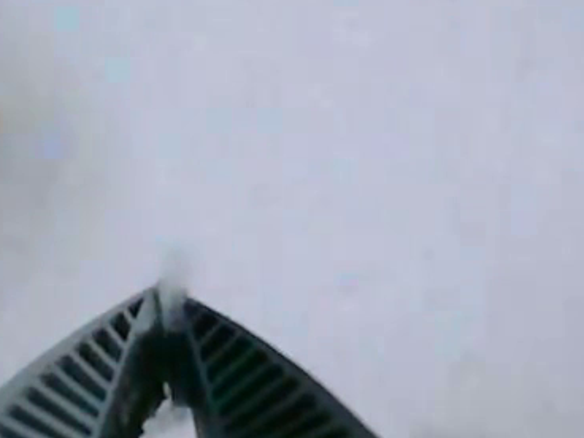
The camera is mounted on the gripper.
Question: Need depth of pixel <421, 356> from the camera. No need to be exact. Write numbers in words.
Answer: nineteen centimetres

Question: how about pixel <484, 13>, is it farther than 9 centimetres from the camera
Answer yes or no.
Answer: yes

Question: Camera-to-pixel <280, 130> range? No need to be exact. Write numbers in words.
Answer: eighteen centimetres

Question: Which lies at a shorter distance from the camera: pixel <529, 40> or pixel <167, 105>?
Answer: pixel <167, 105>

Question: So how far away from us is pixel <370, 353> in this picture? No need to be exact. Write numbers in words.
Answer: eighteen centimetres

